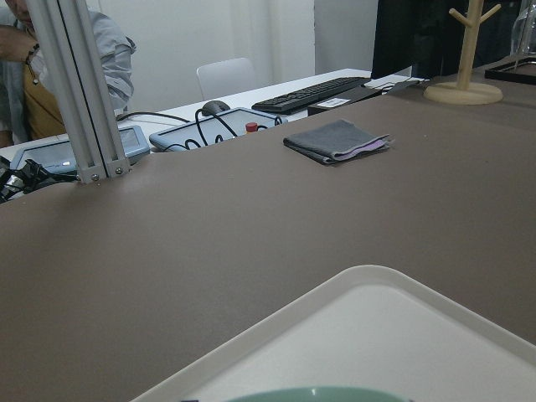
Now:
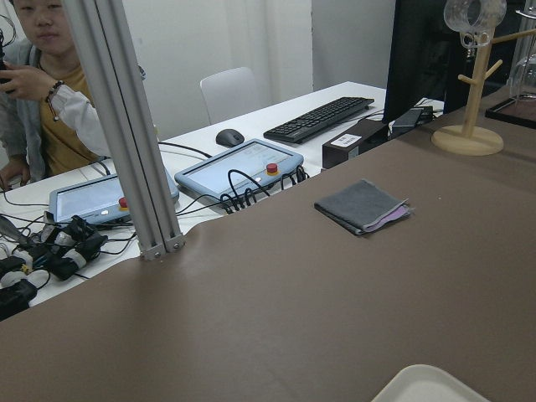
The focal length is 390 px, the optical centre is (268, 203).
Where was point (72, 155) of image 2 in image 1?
[52, 122]
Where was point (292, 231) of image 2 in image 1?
[253, 161]
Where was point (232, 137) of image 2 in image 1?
[217, 107]
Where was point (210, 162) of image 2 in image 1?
[189, 126]
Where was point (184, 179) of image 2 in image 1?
[159, 139]
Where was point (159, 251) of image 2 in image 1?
[97, 174]
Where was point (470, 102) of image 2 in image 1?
[464, 48]
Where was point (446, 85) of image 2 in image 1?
[444, 51]
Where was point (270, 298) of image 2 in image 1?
[210, 214]
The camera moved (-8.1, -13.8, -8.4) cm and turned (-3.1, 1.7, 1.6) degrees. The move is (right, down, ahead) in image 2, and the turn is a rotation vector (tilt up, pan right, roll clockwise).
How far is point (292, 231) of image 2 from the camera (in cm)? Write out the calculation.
Same point in image 1: (253, 161)
Lens distortion: small
With the camera's turn undone = (253, 161) rotated by (3.1, -1.7, -1.6) degrees = (240, 140)
Shift in y = 140 - 231 = -91 px
Pixels from centre = 140 - 203 = -63 px
Depth = (focal length × move down - pixels from centre × move ahead) / shift = (390 × (-13.8) - (-63) × (-8.4)) / (-91) = (-5382 - 529.2) / (-91) = -5911.2 / (-91) = 65.0 cm
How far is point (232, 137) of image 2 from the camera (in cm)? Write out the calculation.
Same point in image 1: (217, 107)
Lens distortion: small
With the camera's turn undone = (217, 107) rotated by (3.1, -1.7, -1.6) degrees = (201, 85)
Shift in y = 85 - 137 = -52 px
Pixels from centre = 85 - 203 = -118 px
Depth = (focal length × move down - pixels from centre × move ahead) / shift = (390 × (-13.8) - (-118) × (-8.4)) / (-52) = (-5382 - 991.2) / (-52) = -6373.2 / (-52) = 122.6 cm
